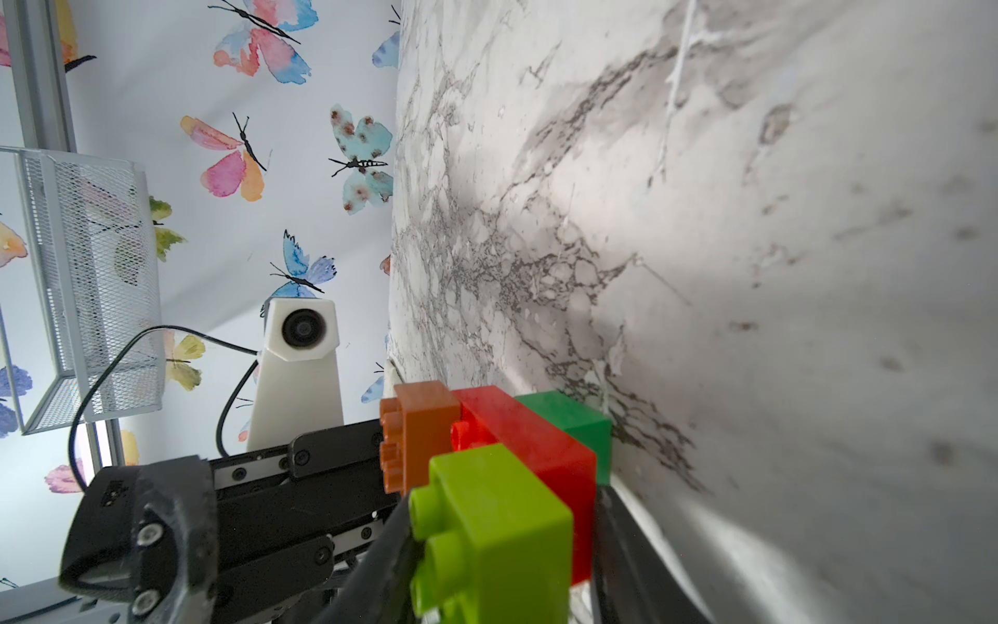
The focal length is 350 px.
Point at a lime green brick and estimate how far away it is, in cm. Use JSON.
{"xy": [494, 525], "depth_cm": 6.2}
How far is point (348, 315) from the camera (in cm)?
66.7
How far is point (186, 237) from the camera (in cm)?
54.9
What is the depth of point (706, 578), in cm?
8.2
